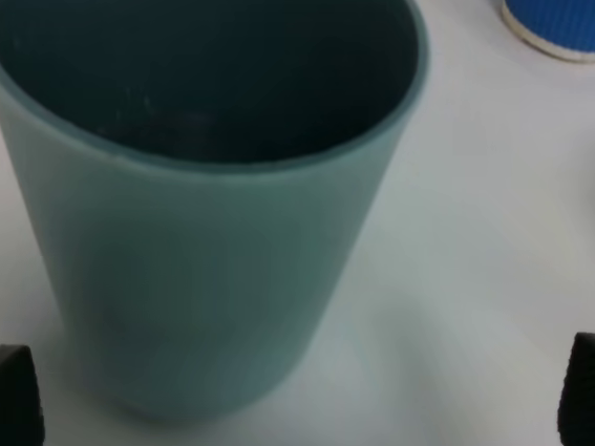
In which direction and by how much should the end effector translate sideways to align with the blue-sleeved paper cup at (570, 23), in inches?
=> 4.9 to the right
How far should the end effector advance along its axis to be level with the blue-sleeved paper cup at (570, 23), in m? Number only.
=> 0.200
